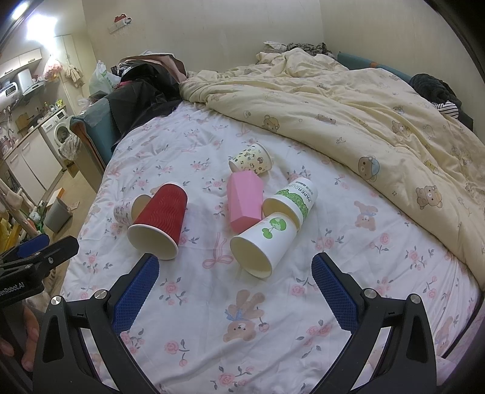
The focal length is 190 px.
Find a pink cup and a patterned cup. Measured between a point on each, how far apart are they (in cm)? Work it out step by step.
Pink cup: at (245, 185), depth ≈ 30.9 cm
Patterned cup: at (154, 233), depth ≈ 24.4 cm
Difference across the image ≈ 15.0 cm
Depth difference = 30.9 - 24.4 = 6.5 cm
Straight-line distance = √(difference across the image² + depth difference²) = √(15.0² + 6.5²) = 16.3 cm
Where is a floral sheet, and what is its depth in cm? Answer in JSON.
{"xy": [182, 341], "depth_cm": 19.4}
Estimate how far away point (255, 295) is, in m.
0.232
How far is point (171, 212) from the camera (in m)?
0.286
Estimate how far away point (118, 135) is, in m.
0.592
